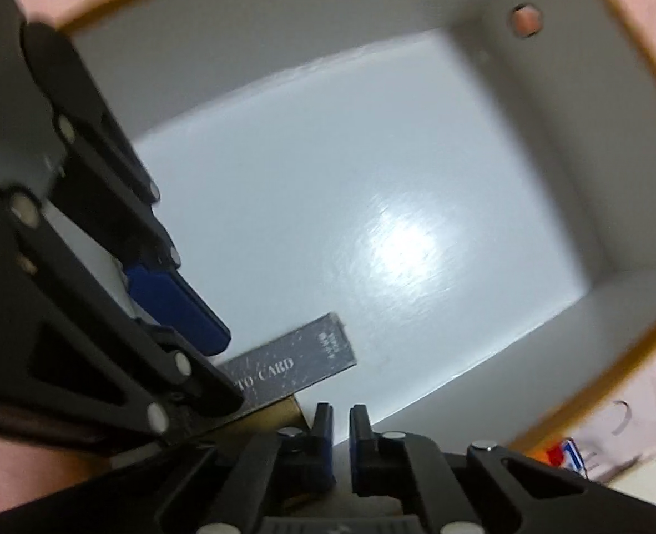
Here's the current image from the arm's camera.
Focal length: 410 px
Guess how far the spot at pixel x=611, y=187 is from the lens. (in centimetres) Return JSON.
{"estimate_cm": 21.8}
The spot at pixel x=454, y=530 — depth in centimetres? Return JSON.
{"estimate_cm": 5.1}
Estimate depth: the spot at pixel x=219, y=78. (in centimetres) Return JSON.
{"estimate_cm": 21.4}
